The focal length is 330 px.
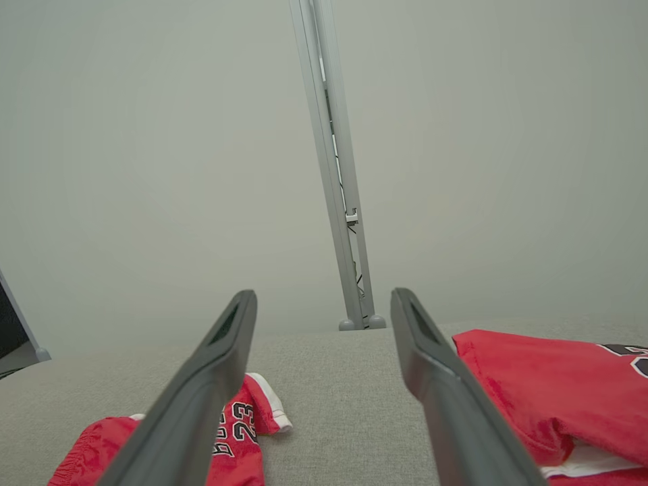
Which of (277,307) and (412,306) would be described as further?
(277,307)

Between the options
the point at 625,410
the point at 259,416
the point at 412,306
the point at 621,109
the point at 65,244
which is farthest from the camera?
the point at 65,244

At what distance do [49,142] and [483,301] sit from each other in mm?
1086

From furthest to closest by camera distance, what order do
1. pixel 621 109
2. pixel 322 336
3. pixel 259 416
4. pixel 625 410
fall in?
pixel 621 109
pixel 322 336
pixel 259 416
pixel 625 410

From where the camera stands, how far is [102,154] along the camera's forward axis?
2.582 ft

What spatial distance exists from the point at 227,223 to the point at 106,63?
428 mm

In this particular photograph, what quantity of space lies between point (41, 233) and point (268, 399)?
0.917 m

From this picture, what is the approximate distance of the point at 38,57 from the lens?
2.456 feet

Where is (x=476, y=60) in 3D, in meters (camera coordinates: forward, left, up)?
(0.633, -0.279, 0.334)

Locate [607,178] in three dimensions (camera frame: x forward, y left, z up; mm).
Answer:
(637, -539, 123)

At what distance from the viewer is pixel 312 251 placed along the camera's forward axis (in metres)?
0.770

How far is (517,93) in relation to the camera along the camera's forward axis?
634mm

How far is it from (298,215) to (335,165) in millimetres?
137

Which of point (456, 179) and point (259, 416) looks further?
point (456, 179)

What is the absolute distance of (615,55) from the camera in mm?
590

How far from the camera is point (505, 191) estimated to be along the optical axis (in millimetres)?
678

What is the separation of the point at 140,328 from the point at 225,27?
0.762 metres

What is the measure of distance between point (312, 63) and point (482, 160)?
387 millimetres

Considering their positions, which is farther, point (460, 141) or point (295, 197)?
point (295, 197)

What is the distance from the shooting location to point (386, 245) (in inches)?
29.47

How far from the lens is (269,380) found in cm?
39.0

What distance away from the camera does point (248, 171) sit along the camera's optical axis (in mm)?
750

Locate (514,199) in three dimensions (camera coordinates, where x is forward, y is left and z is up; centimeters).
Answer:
(67.9, -38.3, 8.7)
